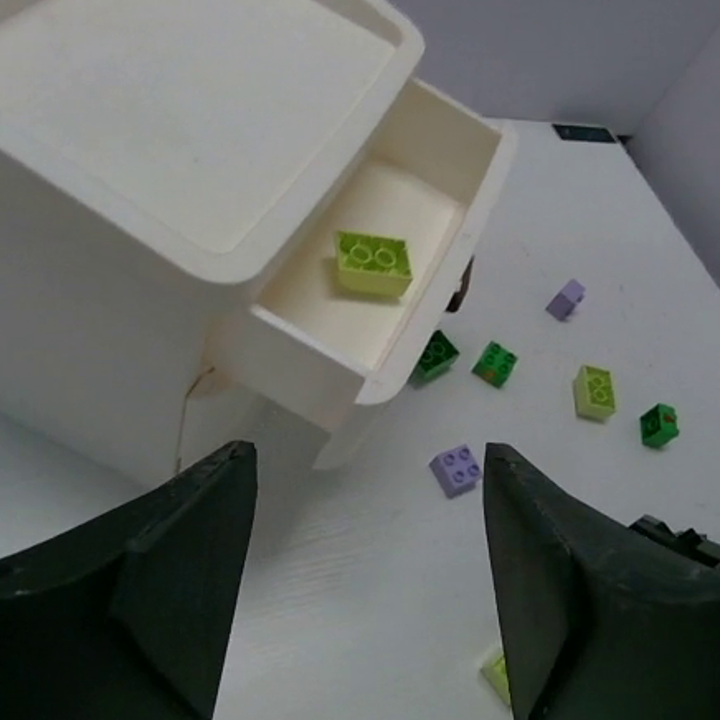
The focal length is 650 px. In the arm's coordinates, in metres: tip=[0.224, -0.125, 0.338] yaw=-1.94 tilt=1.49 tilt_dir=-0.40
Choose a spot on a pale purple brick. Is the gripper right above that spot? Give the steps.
Pale purple brick: pixel (456, 468)
Going straight down, the gripper lands at: (201, 685)
Gap right in the picture ~ 0.177 m
Gap up in the picture ~ 0.172 m
Picture right, in the arm's axes = (cos(yaw), sin(yaw)) = (cos(-1.94), sin(-1.94)) = (-0.361, -0.933)
Picture up, in the arm's axes = (-sin(yaw), cos(yaw)) = (0.933, -0.361)
Move = gap right * picture right + gap up * picture up = 0.177 * (-0.361, -0.933) + 0.172 * (0.933, -0.361) = (0.097, -0.227) m
New position = tip + move = (0.224, -0.125) + (0.097, -0.227) = (0.321, -0.352) m
Length of the move = sqrt(0.097**2 + (-0.227)**2) = 0.247 m
Lined up (within 0.02 m)? 0.247 >= 0.02, so no
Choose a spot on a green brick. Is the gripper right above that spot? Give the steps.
Green brick: pixel (372, 261)
Going straight down, the gripper lands at: (201, 685)
Gap right in the picture ~ 0.047 m
Gap up in the picture ~ 0.216 m
Picture right, in the arm's axes = (cos(yaw), sin(yaw)) = (cos(-1.94), sin(-1.94)) = (-0.361, -0.933)
Picture up, in the arm's axes = (-sin(yaw), cos(yaw)) = (0.933, -0.361)
Move = gap right * picture right + gap up * picture up = 0.047 * (-0.361, -0.933) + 0.216 * (0.933, -0.361) = (0.185, -0.122) m
New position = tip + move = (0.224, -0.125) + (0.185, -0.122) = (0.409, -0.247) m
Length of the move = sqrt(0.185**2 + (-0.122)**2) = 0.222 m
Lined up (within 0.02 m)? 0.222 >= 0.02, so no
